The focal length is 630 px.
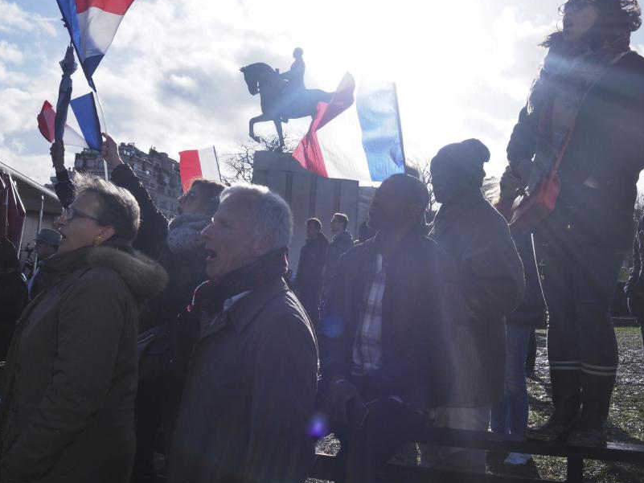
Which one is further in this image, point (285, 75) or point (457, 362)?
point (285, 75)

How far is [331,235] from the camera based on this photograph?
46.8 ft

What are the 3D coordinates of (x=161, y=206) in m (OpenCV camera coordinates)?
(-17.81, -3.84, 70.39)

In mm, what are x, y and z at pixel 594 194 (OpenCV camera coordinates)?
(1098, -188, 2498)

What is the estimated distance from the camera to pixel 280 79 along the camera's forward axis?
17458 millimetres

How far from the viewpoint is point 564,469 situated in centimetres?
408

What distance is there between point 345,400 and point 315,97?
15.9 m

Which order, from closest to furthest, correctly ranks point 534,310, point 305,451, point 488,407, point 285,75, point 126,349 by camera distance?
point 305,451 < point 126,349 < point 488,407 < point 534,310 < point 285,75

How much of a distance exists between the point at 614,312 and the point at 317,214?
11.7 metres

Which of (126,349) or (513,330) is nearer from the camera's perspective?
(126,349)

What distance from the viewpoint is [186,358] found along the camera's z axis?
240 centimetres

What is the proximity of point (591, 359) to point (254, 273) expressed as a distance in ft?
4.38

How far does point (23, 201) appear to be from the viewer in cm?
1368

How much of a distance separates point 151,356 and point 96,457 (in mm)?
458

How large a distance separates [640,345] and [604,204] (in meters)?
10.4

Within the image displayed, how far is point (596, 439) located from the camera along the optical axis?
2.15 meters

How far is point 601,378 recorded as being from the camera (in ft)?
7.70

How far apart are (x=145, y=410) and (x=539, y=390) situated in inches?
206

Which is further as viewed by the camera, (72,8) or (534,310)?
(72,8)

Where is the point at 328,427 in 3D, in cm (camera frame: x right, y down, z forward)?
(2, 61, 209)

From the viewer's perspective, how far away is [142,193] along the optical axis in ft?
12.3

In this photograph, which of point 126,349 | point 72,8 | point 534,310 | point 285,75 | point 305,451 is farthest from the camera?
point 285,75

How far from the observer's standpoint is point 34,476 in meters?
2.07
